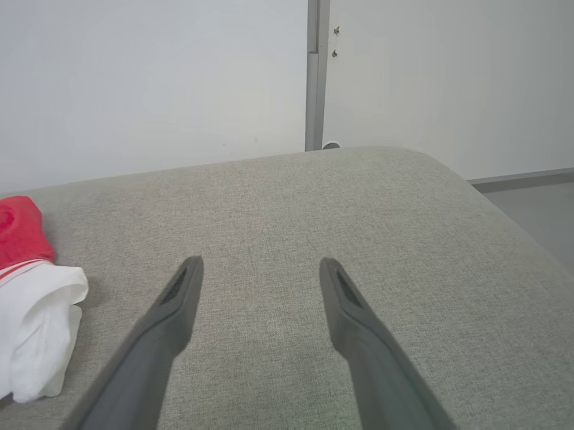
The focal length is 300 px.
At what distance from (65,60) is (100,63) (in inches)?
2.08

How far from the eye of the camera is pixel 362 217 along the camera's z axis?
30.3 centimetres

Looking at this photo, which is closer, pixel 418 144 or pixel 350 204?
pixel 350 204

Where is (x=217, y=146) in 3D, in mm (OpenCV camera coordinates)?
(-136, -134, 568)

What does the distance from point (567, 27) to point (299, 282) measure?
2.820 feet

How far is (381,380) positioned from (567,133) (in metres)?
1.104

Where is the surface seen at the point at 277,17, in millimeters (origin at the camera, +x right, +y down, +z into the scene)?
(-14, -312, 459)

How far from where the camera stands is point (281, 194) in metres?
0.331

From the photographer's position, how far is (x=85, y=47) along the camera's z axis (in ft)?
1.371

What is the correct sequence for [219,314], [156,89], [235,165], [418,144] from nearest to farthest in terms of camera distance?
[219,314] → [235,165] → [156,89] → [418,144]

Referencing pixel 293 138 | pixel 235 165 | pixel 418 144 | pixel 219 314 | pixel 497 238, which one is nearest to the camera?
pixel 219 314

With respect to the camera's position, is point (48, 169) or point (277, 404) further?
point (48, 169)

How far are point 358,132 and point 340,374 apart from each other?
1.999ft

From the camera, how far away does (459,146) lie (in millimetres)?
795

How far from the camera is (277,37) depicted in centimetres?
47.7

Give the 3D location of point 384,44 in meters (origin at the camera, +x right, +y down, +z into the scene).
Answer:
(0.192, -0.337, 0.596)

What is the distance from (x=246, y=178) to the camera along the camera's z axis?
0.363 meters

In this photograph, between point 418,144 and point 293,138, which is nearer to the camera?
point 293,138

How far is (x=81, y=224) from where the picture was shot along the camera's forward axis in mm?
287

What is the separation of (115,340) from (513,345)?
27.5 cm

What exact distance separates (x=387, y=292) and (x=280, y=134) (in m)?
0.419

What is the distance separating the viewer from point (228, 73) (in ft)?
1.616

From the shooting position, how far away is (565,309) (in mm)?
238
